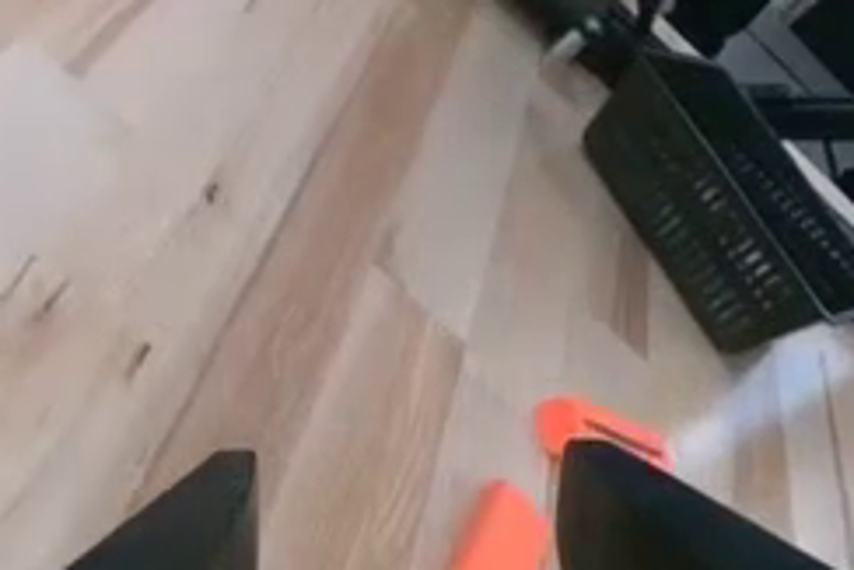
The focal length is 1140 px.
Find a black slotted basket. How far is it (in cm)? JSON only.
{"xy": [757, 257], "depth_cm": 50.4}
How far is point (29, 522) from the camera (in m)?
0.245
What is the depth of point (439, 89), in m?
0.498
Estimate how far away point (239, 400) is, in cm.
30.8
